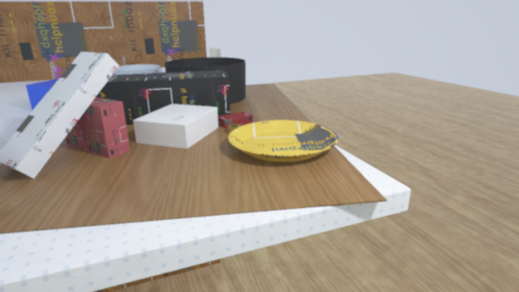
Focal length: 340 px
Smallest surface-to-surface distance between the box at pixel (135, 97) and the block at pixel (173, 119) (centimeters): 0.8
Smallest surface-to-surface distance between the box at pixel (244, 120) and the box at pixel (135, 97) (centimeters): 2.0
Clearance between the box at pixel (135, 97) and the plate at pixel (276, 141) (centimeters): 9.5
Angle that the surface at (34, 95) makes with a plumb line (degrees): 0
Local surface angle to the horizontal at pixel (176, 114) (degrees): 3
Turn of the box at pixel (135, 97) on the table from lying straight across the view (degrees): 11
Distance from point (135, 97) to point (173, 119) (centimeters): 11.9
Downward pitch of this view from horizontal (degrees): 21
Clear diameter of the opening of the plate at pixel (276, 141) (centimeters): 13.9
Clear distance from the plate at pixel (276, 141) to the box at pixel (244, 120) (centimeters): 4.5
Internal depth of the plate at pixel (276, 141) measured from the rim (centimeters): 1.3
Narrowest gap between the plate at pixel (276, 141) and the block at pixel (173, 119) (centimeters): 4.9
